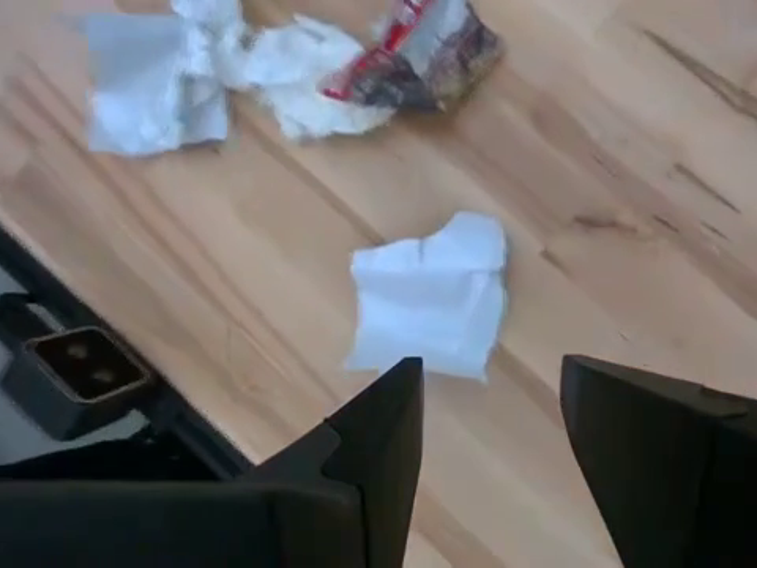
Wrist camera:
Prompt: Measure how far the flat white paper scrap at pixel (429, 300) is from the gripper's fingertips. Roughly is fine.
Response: 5 inches

